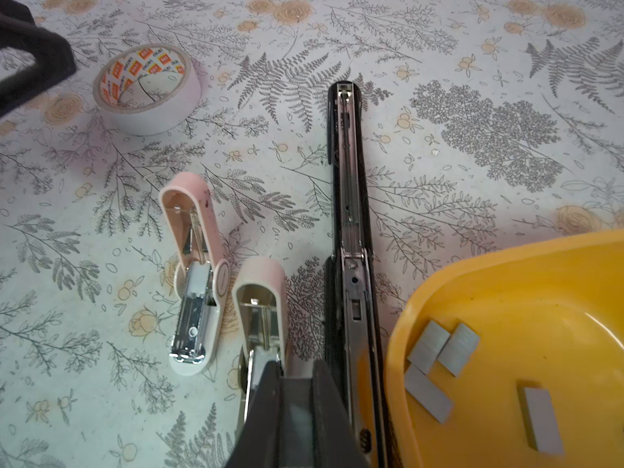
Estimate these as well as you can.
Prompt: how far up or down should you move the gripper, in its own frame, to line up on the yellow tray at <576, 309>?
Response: 0.033 metres down

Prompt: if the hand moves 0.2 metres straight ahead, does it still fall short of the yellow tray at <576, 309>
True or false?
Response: false

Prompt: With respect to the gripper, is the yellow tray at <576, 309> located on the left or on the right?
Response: right

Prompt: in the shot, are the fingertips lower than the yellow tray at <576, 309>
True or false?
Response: true

